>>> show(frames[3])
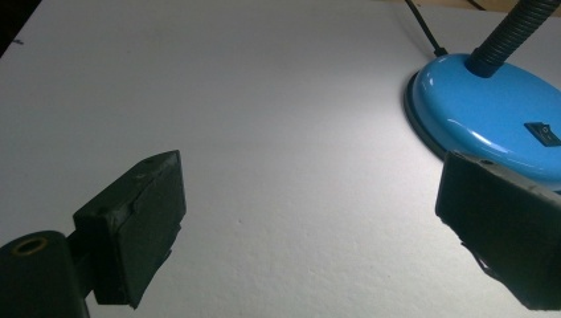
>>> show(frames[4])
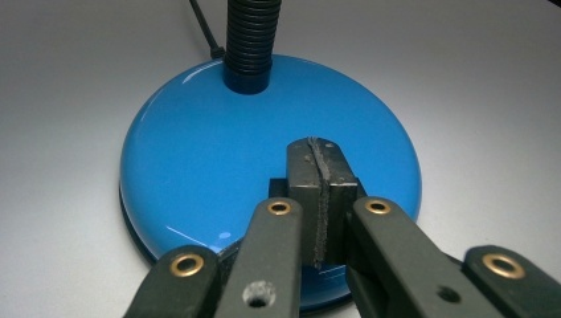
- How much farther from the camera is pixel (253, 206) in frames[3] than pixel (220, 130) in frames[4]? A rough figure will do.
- 3 cm.
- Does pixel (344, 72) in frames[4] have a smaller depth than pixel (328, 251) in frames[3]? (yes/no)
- No.
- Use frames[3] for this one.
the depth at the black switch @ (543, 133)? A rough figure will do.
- 20 cm.
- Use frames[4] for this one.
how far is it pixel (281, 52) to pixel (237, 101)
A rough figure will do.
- 9 cm.
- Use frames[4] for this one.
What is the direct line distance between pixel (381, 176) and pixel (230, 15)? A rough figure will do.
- 9 cm.
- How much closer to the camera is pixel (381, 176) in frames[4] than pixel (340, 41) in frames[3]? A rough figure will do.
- 16 cm.
